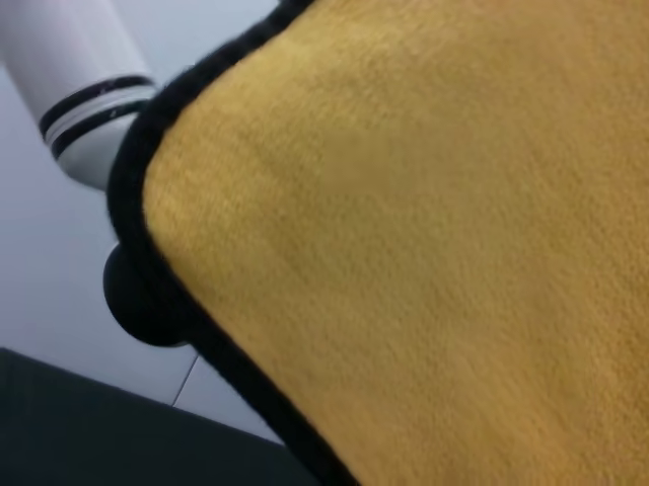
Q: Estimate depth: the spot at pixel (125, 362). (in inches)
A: 25.9 inches
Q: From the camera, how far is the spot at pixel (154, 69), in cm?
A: 62.9 centimetres
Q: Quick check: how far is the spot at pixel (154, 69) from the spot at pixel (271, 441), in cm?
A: 42.7 centimetres
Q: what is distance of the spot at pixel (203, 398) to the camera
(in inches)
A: 27.2 inches
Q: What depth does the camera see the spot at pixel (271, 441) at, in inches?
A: 27.8 inches
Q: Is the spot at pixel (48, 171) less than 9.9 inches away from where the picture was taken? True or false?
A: false
